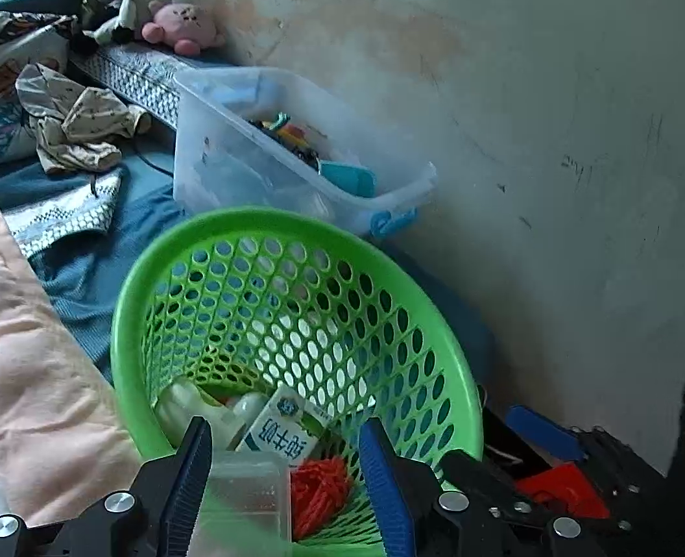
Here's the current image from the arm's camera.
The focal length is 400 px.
- is the surface at x=585, y=172 nearer to camera compared to the surface at x=89, y=495
A. No
B. Yes
- A
- is the surface at x=352, y=304 nearer to camera compared to the surface at x=382, y=485
A. No
B. Yes
- A
- is the surface at x=525, y=415 nearer to camera compared to the surface at x=61, y=362
A. Yes
B. No
- B
